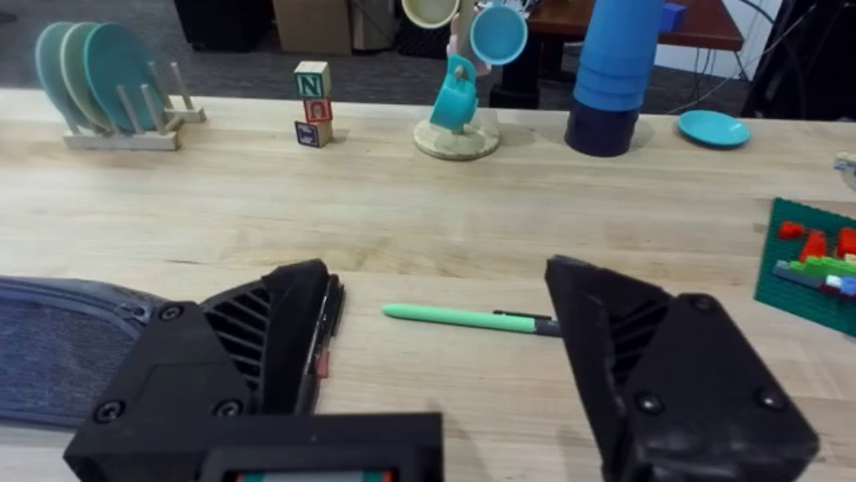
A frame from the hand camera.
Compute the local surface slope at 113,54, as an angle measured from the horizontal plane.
approximately 78°
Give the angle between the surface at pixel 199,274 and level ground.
approximately 0°
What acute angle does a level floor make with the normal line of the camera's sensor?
approximately 41°
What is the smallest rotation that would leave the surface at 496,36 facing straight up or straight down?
approximately 84°
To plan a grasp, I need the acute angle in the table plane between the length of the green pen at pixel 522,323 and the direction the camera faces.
approximately 82°
